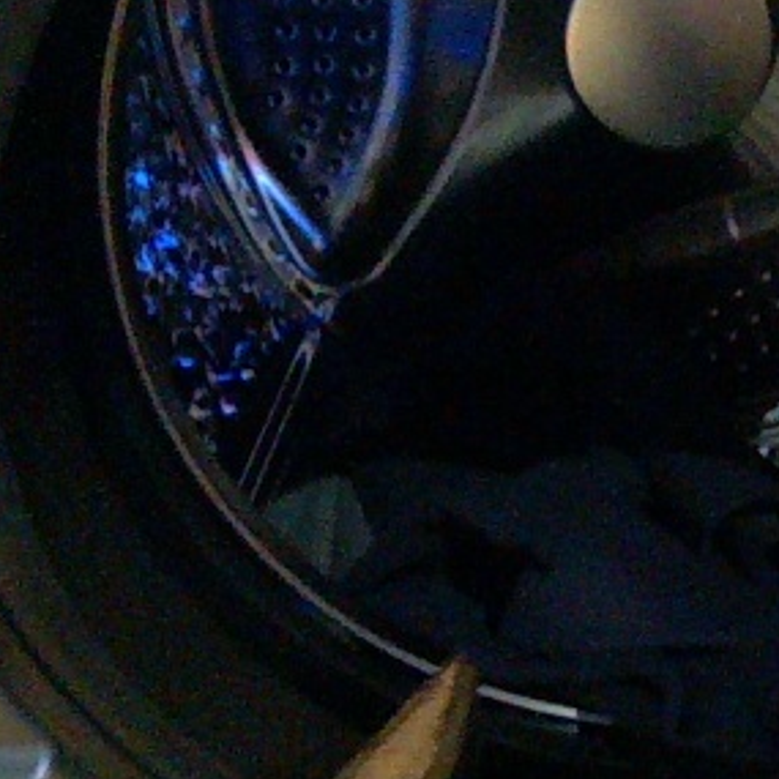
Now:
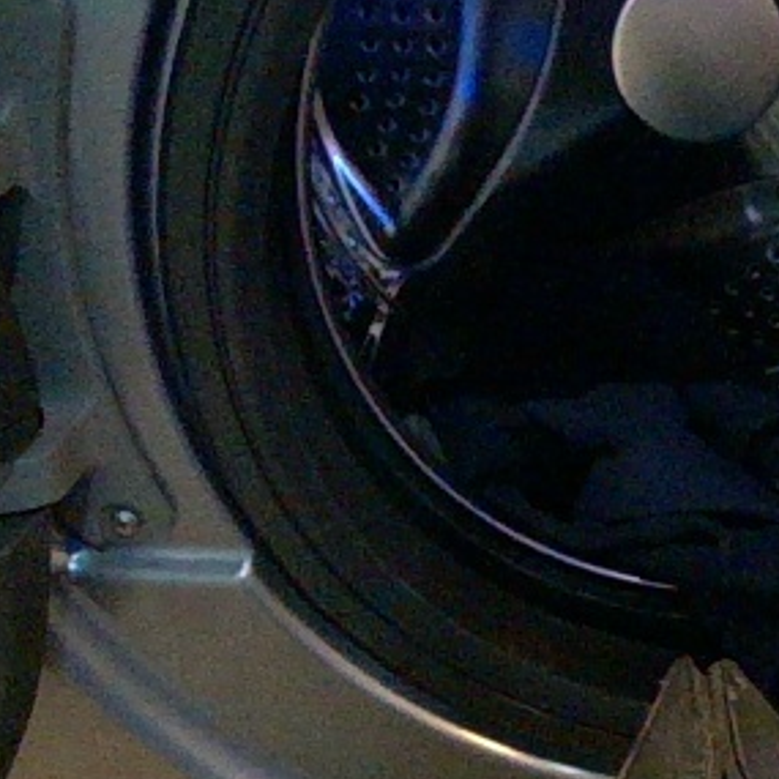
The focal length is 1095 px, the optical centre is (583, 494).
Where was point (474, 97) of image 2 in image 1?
[407, 93]
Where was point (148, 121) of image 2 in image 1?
out of view
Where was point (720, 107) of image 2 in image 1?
[695, 108]
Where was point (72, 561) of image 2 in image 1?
out of view
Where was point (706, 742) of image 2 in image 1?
on the gripper
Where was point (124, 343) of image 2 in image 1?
out of view
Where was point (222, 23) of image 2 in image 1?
out of view
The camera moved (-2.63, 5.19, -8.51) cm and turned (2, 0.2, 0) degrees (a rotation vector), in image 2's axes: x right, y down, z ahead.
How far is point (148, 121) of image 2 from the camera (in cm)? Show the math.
Match in image 1: out of view, so can't triangulate
Depth by eye ≈ 26.6 cm
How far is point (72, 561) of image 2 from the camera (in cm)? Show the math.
Match in image 1: out of view, so can't triangulate
Depth by eye ≈ 33.6 cm
